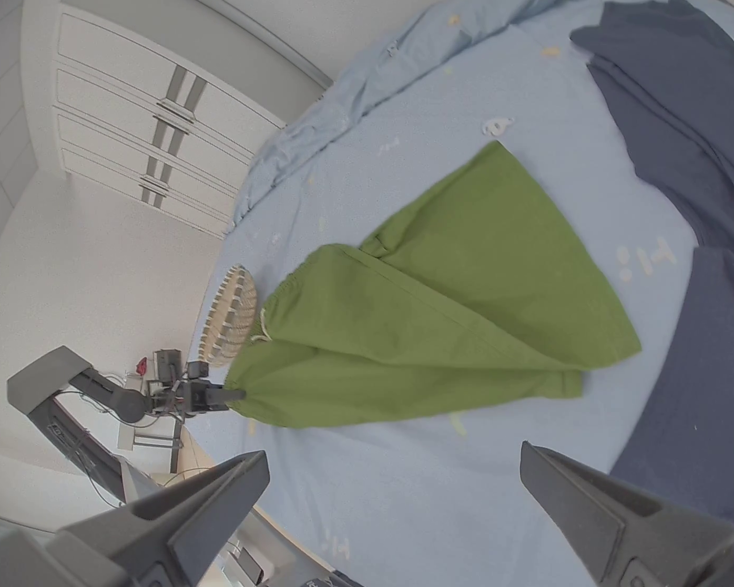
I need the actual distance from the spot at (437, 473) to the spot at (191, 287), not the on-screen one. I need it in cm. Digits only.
367.9
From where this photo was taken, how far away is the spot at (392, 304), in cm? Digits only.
29.5
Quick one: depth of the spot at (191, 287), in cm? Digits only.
310.3
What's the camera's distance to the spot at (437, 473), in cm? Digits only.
21.1
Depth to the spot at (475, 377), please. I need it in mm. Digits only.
218
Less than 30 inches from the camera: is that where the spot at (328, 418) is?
Yes.
